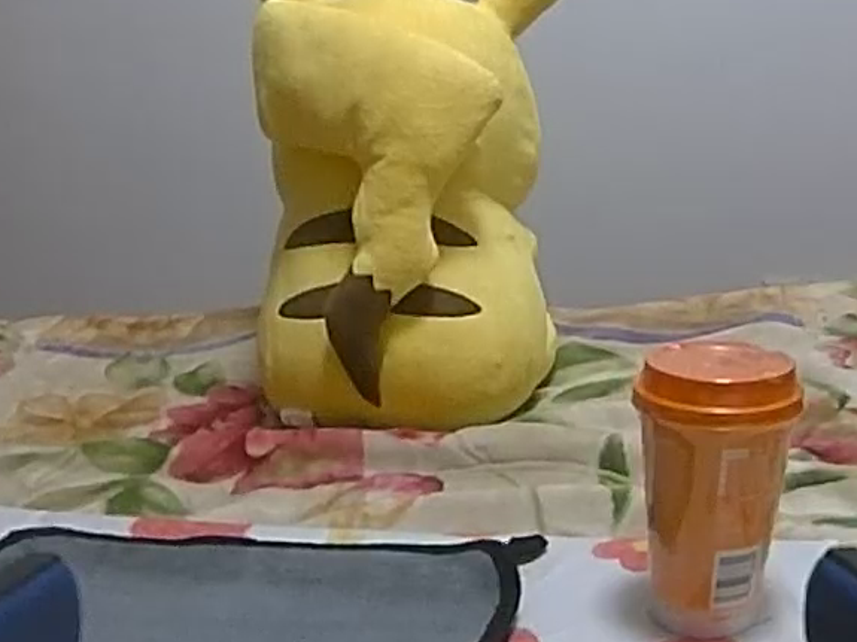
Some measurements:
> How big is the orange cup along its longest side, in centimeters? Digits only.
14.7
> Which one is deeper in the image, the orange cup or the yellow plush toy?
yellow plush toy
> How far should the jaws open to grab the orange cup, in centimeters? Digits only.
6.5
